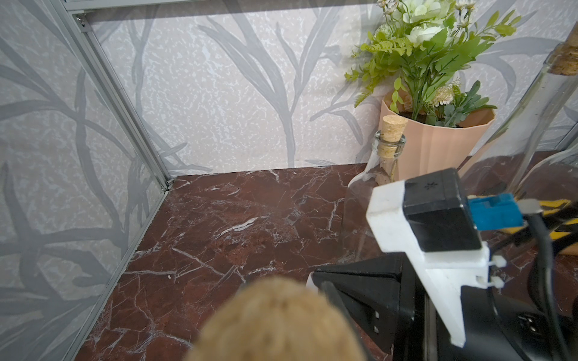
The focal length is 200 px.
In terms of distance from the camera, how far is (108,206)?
45.0 centimetres

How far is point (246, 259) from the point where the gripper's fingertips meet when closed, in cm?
33.1

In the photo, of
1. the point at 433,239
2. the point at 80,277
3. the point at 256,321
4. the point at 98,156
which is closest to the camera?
the point at 256,321

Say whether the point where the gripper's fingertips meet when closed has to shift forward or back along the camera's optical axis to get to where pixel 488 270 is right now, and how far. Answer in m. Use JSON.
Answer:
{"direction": "forward", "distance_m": 0.020}

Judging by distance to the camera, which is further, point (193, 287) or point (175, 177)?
point (175, 177)

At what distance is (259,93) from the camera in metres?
0.496

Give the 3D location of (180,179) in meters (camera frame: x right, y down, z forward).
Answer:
(-0.314, 0.000, 0.594)

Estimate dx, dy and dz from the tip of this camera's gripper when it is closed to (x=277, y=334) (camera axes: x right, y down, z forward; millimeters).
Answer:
(-3, -4, -31)

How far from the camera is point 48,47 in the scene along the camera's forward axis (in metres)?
0.355

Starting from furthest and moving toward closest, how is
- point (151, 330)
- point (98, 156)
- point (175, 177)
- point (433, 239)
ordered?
point (175, 177) > point (98, 156) > point (151, 330) > point (433, 239)

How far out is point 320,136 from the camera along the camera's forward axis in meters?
0.572

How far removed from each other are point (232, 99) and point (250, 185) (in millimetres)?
210

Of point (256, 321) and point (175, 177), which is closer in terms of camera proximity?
point (256, 321)

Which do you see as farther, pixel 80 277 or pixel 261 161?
pixel 261 161

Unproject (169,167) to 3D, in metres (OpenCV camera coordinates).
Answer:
(-0.354, -0.035, 0.607)

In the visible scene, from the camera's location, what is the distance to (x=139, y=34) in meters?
0.412

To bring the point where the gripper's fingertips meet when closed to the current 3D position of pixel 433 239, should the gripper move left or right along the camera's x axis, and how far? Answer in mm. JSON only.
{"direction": "right", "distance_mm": 74}

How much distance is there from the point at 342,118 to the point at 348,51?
14.6cm

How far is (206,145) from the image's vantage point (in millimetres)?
574

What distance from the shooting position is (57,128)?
1.182 ft

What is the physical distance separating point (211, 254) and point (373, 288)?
34.6 centimetres

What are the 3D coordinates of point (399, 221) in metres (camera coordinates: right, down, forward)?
(0.059, 0.021, 0.107)

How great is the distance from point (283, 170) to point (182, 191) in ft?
0.929

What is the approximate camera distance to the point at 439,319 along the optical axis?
0.128m

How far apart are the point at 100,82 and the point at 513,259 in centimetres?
87.4

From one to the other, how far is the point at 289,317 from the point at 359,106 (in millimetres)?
541

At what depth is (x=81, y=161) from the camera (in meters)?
0.399
